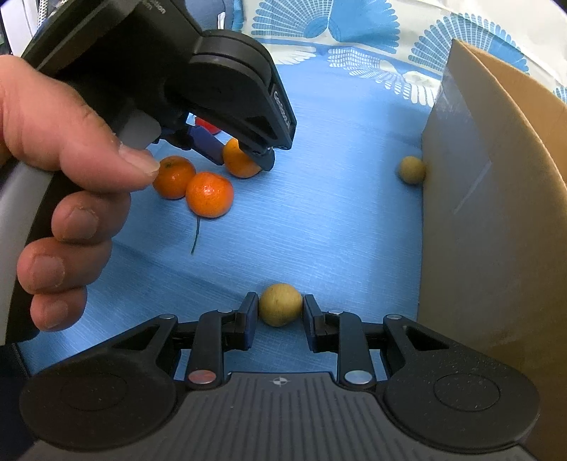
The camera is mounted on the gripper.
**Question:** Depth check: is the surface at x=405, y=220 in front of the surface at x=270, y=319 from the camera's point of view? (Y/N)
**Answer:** N.

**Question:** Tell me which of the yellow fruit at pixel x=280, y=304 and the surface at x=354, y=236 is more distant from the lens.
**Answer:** The surface at x=354, y=236.

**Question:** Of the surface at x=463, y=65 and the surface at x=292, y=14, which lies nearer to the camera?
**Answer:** The surface at x=463, y=65.

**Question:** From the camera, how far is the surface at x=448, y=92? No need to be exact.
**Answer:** 184 mm.

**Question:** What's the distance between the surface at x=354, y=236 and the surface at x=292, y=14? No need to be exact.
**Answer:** 441 mm.

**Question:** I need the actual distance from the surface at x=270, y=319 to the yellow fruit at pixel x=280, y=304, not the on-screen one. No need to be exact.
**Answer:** 10 mm.

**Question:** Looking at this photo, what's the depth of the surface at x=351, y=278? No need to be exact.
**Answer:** 178 mm.

